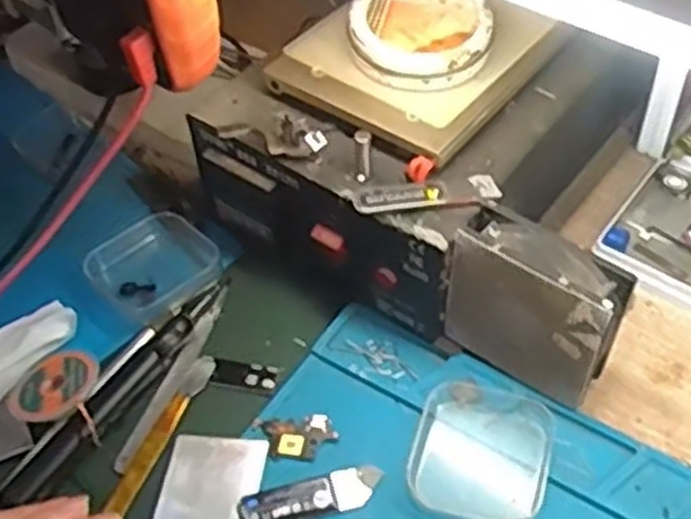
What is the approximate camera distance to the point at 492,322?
418mm

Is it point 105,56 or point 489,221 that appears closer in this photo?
point 489,221

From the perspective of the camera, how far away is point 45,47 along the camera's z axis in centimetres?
60.7

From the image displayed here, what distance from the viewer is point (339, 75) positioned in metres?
0.457

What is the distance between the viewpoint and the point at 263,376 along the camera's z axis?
0.446 metres

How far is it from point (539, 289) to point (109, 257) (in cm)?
24.7

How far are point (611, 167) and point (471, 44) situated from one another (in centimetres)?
15.9

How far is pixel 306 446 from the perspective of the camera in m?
0.416

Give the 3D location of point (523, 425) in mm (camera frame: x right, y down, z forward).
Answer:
(87, 81, 414)

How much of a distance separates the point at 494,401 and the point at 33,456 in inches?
8.74

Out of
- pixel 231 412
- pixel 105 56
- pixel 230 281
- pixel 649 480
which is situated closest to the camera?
pixel 649 480

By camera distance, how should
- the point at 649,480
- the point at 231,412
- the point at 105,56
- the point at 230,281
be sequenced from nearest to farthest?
the point at 649,480 < the point at 231,412 < the point at 230,281 < the point at 105,56

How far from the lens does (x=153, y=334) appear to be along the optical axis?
0.458 m

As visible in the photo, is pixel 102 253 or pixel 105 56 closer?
pixel 102 253

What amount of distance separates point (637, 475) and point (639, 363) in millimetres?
70

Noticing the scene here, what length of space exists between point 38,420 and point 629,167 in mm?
375

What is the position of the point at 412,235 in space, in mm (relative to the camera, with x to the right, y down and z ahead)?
(31, -11, 394)

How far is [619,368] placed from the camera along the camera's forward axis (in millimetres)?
441

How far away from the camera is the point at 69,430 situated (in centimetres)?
41.7

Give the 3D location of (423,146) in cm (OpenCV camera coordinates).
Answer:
(3.7, -5.4, 40.7)

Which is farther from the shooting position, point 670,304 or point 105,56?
point 105,56

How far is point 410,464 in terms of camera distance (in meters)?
0.401

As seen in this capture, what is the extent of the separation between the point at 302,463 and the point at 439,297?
0.340 feet
